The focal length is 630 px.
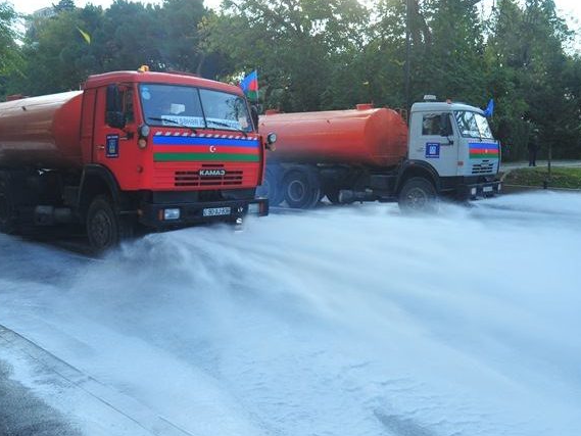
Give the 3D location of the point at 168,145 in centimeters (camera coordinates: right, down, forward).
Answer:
(-163, -97, 849)

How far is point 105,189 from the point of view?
925 centimetres

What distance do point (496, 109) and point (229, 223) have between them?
67.1ft

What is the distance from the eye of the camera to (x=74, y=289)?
7458 millimetres

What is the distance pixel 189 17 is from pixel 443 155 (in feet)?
103

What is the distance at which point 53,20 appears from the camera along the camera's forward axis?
157ft

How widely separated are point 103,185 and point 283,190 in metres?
7.93

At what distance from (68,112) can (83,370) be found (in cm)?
583

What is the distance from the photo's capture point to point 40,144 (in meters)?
10.4

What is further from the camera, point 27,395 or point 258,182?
point 258,182

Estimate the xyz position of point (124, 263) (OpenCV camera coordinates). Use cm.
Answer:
(-227, 63, 865)

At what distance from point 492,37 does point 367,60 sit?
684 cm

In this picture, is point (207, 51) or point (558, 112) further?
point (558, 112)

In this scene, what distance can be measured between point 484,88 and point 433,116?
9.40 meters

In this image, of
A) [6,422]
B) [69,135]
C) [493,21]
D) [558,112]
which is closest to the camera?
[6,422]

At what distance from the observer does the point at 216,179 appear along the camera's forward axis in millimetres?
9096

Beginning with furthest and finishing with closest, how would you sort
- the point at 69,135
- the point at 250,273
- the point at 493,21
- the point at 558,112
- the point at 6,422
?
the point at 558,112 → the point at 493,21 → the point at 69,135 → the point at 250,273 → the point at 6,422

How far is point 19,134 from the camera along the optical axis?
10800mm

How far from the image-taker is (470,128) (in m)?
14.6

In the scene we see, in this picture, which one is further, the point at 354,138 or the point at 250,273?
the point at 354,138

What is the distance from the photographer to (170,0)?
42642 mm

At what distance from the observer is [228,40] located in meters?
28.3

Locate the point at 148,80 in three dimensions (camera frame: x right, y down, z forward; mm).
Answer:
(-1965, -1910, 8767)
